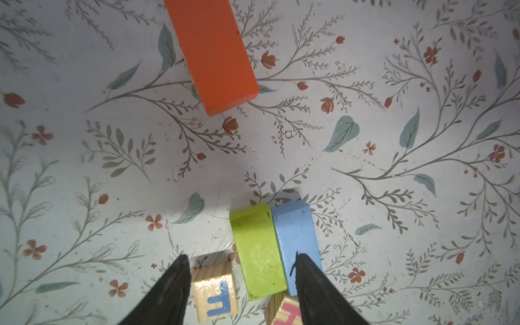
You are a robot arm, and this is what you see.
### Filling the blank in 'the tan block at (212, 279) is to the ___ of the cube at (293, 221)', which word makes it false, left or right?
right

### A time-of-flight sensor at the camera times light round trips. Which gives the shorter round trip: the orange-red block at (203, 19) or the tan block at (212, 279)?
the orange-red block

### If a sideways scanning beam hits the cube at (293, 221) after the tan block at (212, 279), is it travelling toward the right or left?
right

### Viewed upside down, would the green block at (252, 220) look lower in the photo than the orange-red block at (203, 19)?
no

